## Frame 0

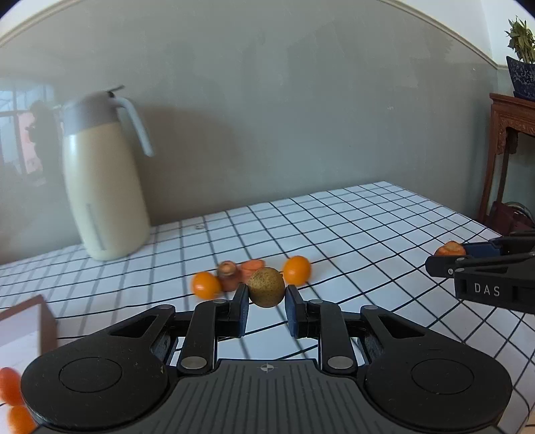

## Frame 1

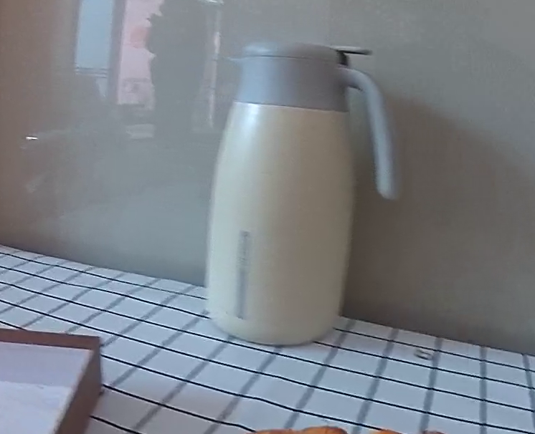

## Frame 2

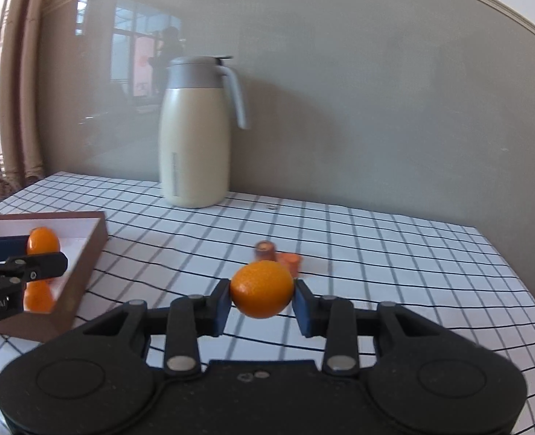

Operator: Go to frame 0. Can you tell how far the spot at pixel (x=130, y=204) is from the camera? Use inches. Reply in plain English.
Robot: Seen from the camera, the spot at pixel (x=130, y=204) lies at a depth of 14.2 inches.
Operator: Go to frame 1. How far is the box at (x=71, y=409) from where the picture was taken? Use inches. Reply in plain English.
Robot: The distance between the lens and the box at (x=71, y=409) is 11.8 inches.
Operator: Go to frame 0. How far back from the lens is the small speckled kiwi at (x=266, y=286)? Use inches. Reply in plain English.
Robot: Seen from the camera, the small speckled kiwi at (x=266, y=286) lies at a depth of 5.6 inches.
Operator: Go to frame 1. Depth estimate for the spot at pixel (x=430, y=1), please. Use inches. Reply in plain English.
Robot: The spot at pixel (x=430, y=1) lies at roughly 20.1 inches from the camera.
